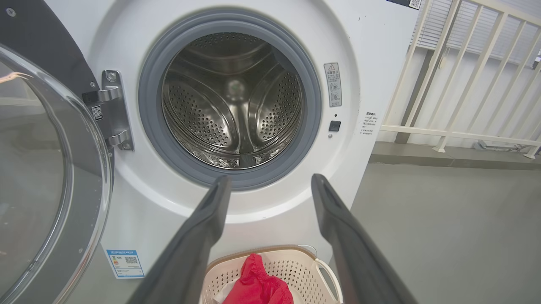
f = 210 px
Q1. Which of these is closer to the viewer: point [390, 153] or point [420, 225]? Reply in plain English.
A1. When point [390, 153] and point [420, 225] are compared by distance to the camera, the closer is point [420, 225].

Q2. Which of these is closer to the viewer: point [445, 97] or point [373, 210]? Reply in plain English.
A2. When point [445, 97] and point [373, 210] are compared by distance to the camera, the closer is point [373, 210].

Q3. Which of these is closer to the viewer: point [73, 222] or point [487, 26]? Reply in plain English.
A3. When point [73, 222] and point [487, 26] are compared by distance to the camera, the closer is point [73, 222].

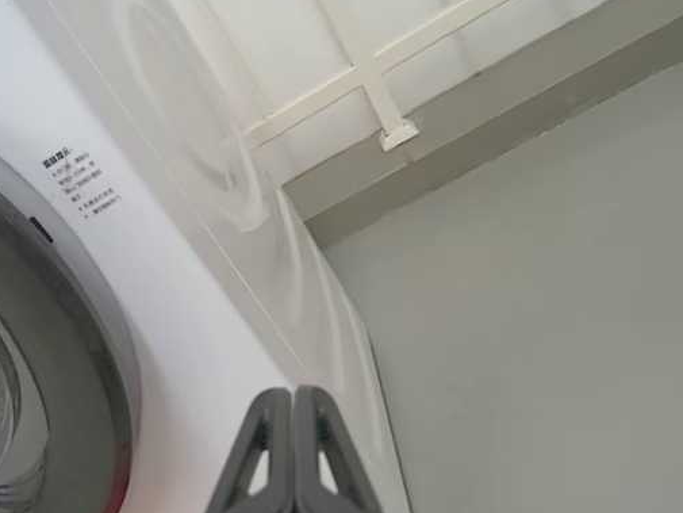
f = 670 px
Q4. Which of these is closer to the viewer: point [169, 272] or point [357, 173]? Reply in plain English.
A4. When point [169, 272] and point [357, 173] are compared by distance to the camera, the closer is point [169, 272].

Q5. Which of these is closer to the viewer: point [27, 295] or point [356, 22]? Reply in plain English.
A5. When point [27, 295] and point [356, 22] are compared by distance to the camera, the closer is point [27, 295].

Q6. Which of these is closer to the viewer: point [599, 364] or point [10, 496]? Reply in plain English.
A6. When point [599, 364] and point [10, 496] are compared by distance to the camera, the closer is point [10, 496].

